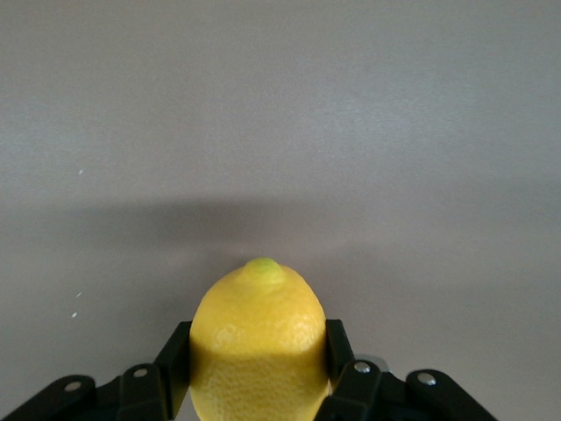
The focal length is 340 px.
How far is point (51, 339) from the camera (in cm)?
23.5
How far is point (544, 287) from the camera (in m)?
0.225
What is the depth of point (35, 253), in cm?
22.7
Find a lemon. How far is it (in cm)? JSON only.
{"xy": [258, 337], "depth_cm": 12.4}
